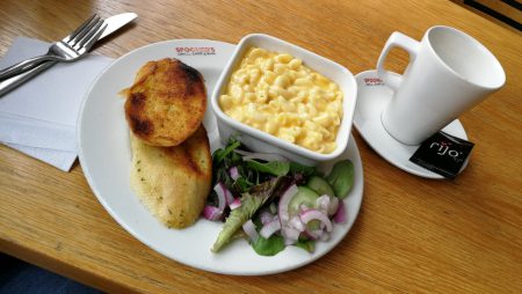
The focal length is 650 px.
Input: Distance from camera to the white saucer: does it exceed 40 centimetres? Answer yes or no.
Output: yes
Input: What's the range from the camera to the white ramekin?
Output: about 58.3 centimetres
Input: From the camera, how far is the white plate near [117, 169]?
Output: about 58.7 centimetres
Input: Camera distance of the salad greens?
Output: about 59.5 centimetres
Input: Camera distance of the white mug?
Output: about 61.7 centimetres
Input: I'd like the distance from the camera to the macaroni and cheese.
Output: about 61.6 centimetres
Input: how far away is pixel [294, 237] from the camera in this shot
Output: about 57.1 centimetres
Input: how far away is pixel [274, 126] from the camera in this shot
Output: about 59.3 centimetres
